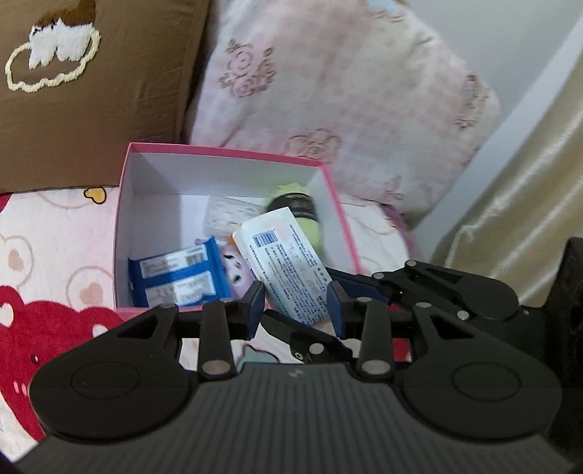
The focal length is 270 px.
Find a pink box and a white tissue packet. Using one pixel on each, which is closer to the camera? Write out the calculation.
Pink box: at (167, 185), depth: about 37.4 cm
White tissue packet: at (272, 242), depth: about 16.4 cm
Compare the depths: 16.4 < 37.4
Answer: white tissue packet
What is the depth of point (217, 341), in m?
0.072
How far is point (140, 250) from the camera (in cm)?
33.3
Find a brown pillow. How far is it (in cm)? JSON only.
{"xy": [138, 107], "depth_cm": 27.3}
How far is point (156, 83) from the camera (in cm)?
26.6
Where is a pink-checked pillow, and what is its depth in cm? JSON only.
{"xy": [351, 84], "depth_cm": 35.7}
